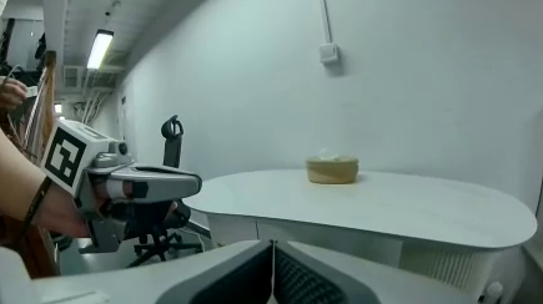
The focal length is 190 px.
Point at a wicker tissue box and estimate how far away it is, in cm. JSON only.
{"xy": [331, 168], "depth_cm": 70.9}
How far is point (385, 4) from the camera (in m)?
0.68
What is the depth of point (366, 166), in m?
0.85
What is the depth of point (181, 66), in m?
1.59
